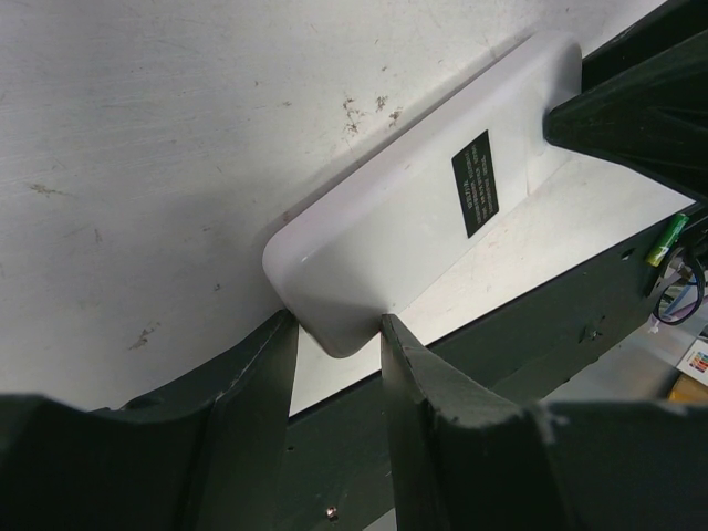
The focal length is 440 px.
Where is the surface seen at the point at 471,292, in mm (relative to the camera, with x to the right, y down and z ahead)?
(59, 11, 214)

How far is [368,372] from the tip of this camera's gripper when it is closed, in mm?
56

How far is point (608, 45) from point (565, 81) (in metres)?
0.021

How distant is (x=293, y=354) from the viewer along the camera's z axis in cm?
13.9

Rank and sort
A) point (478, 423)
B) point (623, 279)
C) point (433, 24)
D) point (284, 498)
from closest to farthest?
point (478, 423) < point (433, 24) < point (284, 498) < point (623, 279)

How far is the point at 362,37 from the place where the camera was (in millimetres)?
116

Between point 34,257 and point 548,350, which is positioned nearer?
point 34,257

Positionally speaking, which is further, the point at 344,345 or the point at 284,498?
the point at 284,498

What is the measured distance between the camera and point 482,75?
0.141m

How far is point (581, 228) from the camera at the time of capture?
0.250 metres

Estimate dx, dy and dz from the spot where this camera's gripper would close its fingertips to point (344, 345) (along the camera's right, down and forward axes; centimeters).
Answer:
(0.3, 0.7, -0.7)

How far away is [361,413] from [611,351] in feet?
1.054

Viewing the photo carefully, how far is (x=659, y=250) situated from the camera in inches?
13.25

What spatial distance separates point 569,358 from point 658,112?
0.271m

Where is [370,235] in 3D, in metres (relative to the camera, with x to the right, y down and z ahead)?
(0.005, -0.010, 0.127)

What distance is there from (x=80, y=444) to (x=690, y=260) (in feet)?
1.534

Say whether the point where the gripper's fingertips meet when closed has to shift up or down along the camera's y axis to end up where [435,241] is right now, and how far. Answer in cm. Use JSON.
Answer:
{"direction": "up", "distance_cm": 2.7}

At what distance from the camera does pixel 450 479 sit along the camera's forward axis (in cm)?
5.3

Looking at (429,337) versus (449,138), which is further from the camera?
(429,337)

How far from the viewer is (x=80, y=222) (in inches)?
3.88

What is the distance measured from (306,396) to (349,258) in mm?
78

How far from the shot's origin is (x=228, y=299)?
0.133m

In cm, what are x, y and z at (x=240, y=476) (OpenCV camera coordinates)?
(-2.0, 3.8, 7.9)

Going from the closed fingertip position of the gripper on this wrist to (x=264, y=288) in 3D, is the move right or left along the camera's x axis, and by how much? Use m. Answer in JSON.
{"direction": "left", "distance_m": 0.023}

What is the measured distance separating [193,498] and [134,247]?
0.068m

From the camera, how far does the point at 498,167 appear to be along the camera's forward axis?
0.487ft

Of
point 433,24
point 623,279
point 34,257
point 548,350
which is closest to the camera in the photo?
point 34,257
